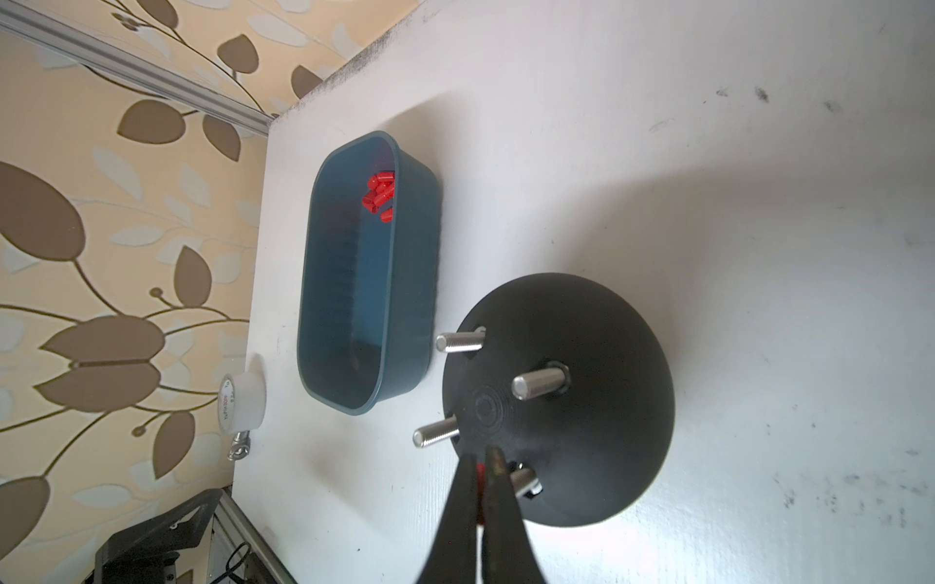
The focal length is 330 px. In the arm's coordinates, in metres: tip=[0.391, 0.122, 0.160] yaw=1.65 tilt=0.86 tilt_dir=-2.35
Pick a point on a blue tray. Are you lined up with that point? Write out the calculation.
Blue tray: pixel (371, 262)
Where the gripper would land if lowered vertically: (542, 439)
Offset right in the image ≈ -0.280 m
Offset up in the image ≈ 0.124 m
Image right, in the arm's axes = (cos(yaw), sin(yaw)) = (cos(1.65), sin(1.65)) = (-0.079, 0.997)
Image up, in the arm's axes = (-sin(yaw), cos(yaw)) = (-0.997, -0.079)
Move = offset right · image right + offset up · image up = -0.280 · (-0.079, 0.997) + 0.124 · (-0.997, -0.079) = (-0.102, -0.289) m
Target = tip + move = (0.391, 0.122) + (-0.102, -0.289) = (0.289, -0.167) m
Distance to move = √((-0.102)² + (-0.289)²) = 0.306 m
Lined up (within 0.02 m)? 0.306 ≥ 0.02, so no
